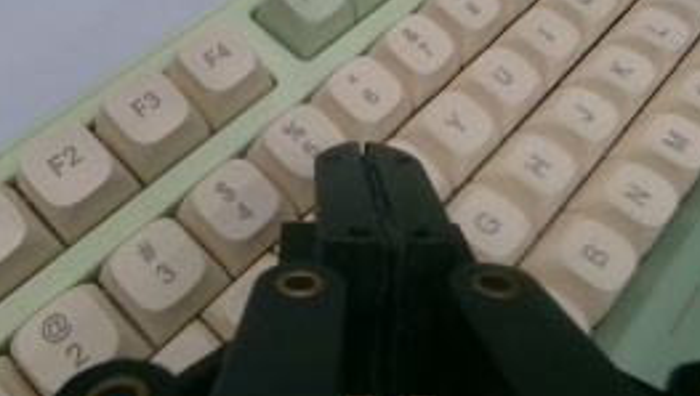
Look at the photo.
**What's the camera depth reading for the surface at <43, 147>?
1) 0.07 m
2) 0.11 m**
2) 0.11 m

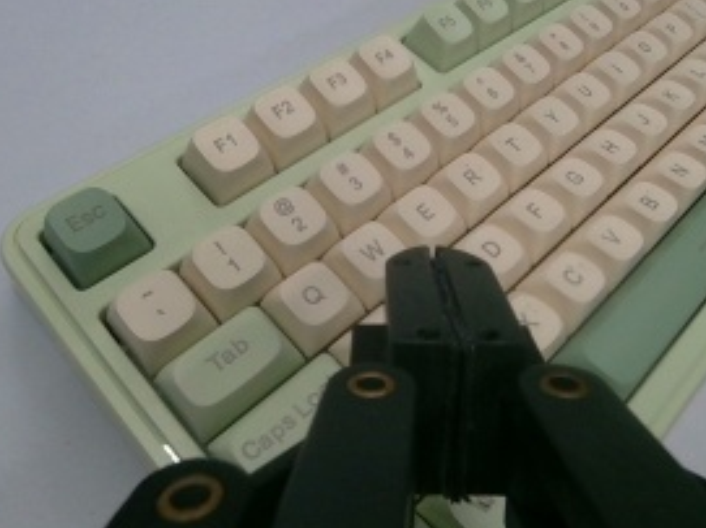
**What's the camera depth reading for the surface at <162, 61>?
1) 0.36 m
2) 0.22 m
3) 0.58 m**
2) 0.22 m

